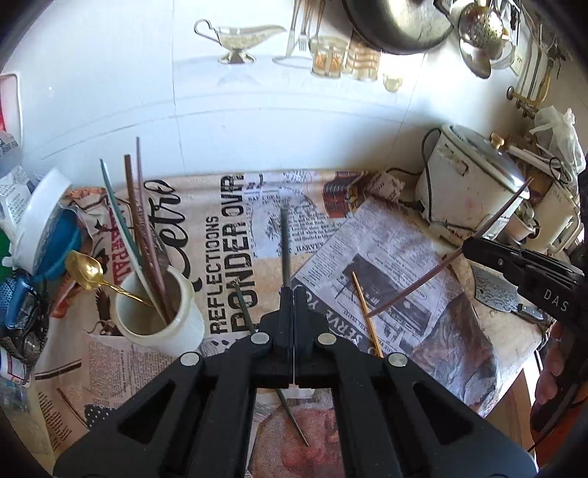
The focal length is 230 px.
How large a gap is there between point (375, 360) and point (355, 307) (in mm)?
246

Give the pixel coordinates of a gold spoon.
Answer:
[86, 274]

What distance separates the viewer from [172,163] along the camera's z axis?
34.7 cm

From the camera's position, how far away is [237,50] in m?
0.236

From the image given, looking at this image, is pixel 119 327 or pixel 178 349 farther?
pixel 178 349

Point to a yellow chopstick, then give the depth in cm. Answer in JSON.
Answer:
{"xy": [365, 313], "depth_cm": 29.9}

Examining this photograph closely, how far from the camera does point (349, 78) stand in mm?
309

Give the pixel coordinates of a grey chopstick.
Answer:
(284, 242)

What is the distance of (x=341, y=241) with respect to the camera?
1.273ft

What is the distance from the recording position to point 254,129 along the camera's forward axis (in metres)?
0.349

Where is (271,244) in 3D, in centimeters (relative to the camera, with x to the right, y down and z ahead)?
(-3.8, 1.2, 36.4)

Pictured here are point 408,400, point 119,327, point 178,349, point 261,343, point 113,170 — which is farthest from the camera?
point 113,170

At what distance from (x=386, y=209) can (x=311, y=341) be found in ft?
1.449

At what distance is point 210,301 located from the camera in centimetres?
28.6

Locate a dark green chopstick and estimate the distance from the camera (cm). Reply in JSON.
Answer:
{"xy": [244, 309], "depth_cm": 28.3}

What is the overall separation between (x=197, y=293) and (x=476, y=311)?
47.2 centimetres

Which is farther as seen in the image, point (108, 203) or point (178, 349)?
point (108, 203)

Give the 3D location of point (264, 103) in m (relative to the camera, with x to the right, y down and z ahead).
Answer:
(-0.048, -0.215, 0.318)

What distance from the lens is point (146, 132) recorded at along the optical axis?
286mm

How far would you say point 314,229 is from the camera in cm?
39.7

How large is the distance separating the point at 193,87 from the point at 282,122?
0.531 feet
